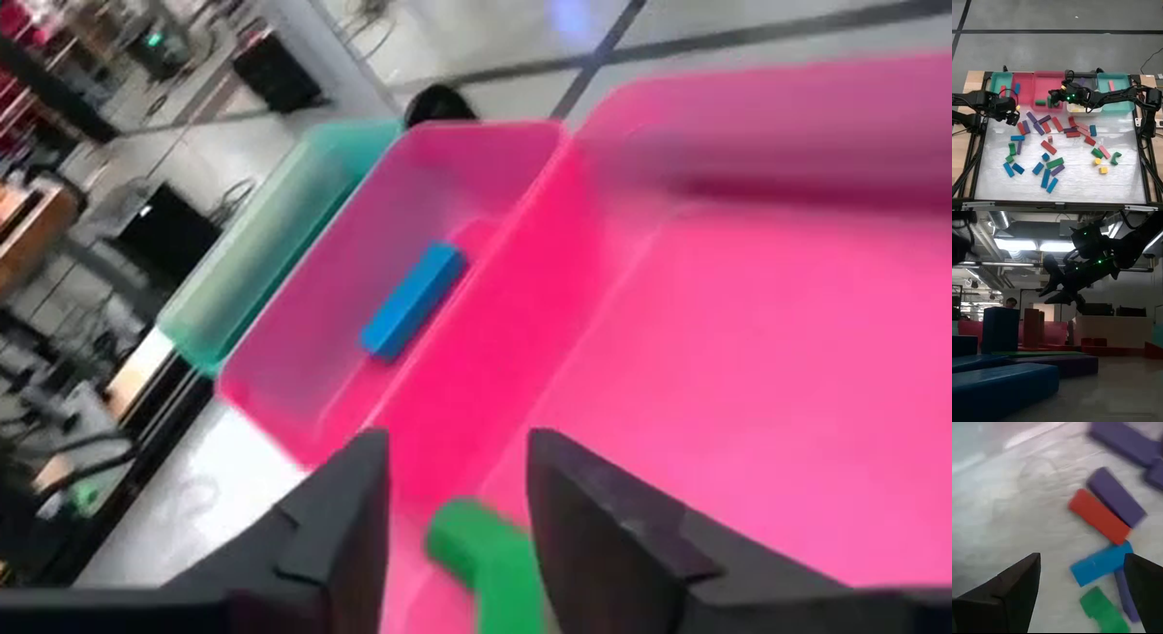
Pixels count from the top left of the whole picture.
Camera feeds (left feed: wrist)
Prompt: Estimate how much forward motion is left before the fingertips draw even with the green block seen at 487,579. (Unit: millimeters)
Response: 79 millimeters.

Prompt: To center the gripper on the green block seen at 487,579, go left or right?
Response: Right.

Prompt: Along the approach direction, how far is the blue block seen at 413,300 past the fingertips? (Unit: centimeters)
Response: 24.9 centimeters.

